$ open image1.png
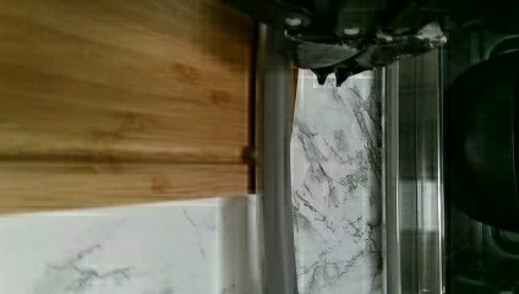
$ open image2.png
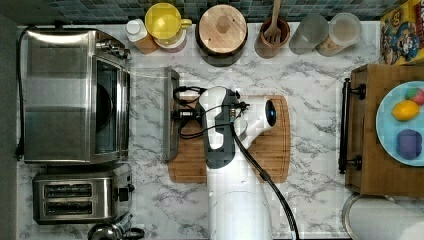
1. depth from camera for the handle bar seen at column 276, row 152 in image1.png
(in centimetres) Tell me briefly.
Close to 17.4 cm.
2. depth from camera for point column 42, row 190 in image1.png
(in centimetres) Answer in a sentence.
The camera is 11.3 cm from point column 42, row 190 in image1.png.
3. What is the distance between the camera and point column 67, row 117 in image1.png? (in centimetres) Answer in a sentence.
That's 11.9 cm.
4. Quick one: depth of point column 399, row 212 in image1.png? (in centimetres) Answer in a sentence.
I'd estimate 31.4 cm.
